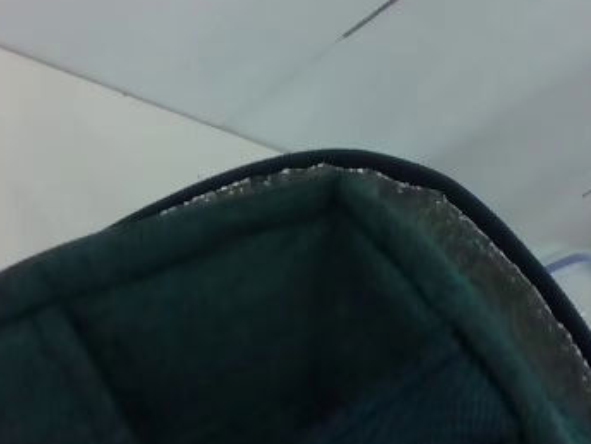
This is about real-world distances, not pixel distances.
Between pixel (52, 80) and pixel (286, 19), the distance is 13.6 cm.
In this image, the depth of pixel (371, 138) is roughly 81.4 cm.
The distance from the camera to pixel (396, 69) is 71.4 cm.
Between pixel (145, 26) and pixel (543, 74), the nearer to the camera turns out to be pixel (145, 26).
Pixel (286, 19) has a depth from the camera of 59.4 cm.
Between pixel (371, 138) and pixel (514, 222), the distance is 47.3 cm.
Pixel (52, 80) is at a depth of 54.2 cm.
